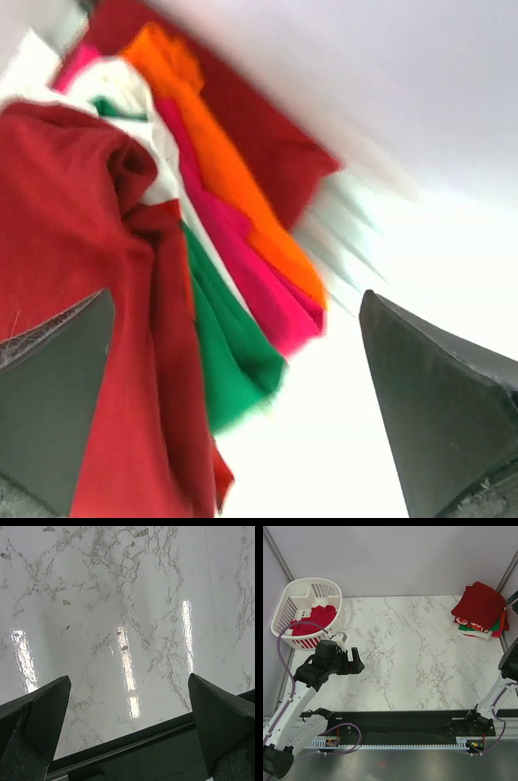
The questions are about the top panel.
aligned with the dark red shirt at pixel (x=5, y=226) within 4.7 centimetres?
No.
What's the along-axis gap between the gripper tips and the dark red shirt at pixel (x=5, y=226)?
The approach-axis offset between the TCP and the dark red shirt at pixel (x=5, y=226) is 6.7 centimetres.
